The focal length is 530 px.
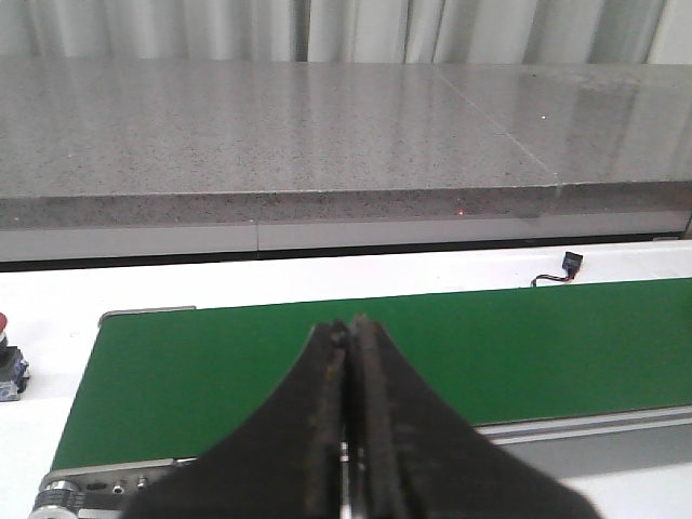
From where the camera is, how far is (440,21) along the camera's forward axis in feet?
3.83

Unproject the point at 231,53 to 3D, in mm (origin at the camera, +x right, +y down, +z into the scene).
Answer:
(-243, -384, 1125)

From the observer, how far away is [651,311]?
1.594 ft

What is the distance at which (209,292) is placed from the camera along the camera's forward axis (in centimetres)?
59.5

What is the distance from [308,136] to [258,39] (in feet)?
1.54

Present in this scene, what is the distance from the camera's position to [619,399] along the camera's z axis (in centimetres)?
39.5

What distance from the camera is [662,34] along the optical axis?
1.26 metres

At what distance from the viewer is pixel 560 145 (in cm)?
77.1

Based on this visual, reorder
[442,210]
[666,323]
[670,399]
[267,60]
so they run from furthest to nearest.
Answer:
[267,60]
[442,210]
[666,323]
[670,399]

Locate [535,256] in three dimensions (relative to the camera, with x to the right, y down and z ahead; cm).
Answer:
(24.5, 2.8, 69.0)

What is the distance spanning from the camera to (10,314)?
0.55 metres

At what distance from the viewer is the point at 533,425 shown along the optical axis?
37.8 cm

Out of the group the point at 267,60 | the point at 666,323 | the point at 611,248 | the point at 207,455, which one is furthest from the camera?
the point at 267,60

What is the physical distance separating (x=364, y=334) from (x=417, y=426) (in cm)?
3.3

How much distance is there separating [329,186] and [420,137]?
0.22 metres

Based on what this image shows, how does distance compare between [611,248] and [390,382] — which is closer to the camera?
[390,382]

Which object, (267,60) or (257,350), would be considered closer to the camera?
(257,350)

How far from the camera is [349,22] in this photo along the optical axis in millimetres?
1119

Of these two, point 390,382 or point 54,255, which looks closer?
point 390,382

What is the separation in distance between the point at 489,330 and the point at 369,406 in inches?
15.65

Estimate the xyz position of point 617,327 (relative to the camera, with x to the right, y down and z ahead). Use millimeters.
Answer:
(235, 80, 465)

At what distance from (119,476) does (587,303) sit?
0.41 meters

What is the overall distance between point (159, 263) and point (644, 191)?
616 millimetres
